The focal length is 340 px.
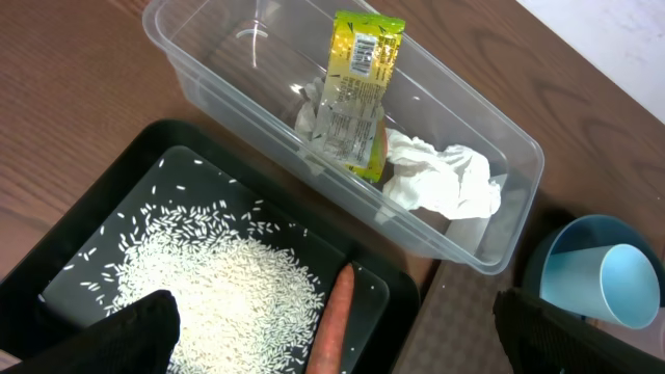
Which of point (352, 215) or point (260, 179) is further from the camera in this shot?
point (352, 215)

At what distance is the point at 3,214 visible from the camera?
251 millimetres

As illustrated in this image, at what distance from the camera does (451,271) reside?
1.160 feet

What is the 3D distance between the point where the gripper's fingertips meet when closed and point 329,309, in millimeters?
213

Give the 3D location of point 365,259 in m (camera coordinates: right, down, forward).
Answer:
(0.028, 0.067, 0.318)

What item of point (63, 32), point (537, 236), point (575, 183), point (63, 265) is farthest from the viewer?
point (575, 183)

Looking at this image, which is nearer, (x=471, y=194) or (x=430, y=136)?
(x=471, y=194)

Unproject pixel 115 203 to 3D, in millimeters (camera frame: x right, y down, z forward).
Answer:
(-176, 12, 269)

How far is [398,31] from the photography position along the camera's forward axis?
26.4 centimetres

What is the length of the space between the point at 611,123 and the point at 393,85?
0.380 metres

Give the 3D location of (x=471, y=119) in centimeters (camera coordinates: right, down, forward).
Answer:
(12.6, -6.2, 31.1)

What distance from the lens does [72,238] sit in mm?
249

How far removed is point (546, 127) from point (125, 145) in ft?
1.589

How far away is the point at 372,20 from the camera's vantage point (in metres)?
0.268

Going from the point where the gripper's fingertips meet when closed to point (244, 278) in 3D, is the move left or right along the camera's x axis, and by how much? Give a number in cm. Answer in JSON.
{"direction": "left", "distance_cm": 7.7}

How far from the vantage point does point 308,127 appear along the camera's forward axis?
0.953 feet

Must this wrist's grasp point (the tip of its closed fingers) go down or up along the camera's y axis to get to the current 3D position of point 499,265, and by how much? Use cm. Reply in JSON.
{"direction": "down", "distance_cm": 2.7}

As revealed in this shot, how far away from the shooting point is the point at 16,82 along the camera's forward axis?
270 millimetres

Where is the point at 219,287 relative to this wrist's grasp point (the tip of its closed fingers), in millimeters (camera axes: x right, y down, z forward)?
(-96, 50, 187)

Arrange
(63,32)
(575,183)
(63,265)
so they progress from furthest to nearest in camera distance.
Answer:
(575,183), (63,32), (63,265)

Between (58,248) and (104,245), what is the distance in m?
0.028

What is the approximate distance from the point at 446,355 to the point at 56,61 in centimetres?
44.4

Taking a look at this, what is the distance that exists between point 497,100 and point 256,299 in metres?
0.368

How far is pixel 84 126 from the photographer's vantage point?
0.912 feet

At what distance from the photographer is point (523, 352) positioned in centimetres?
8.1

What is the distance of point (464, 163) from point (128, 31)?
13.08 inches

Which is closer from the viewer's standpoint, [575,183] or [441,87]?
[441,87]
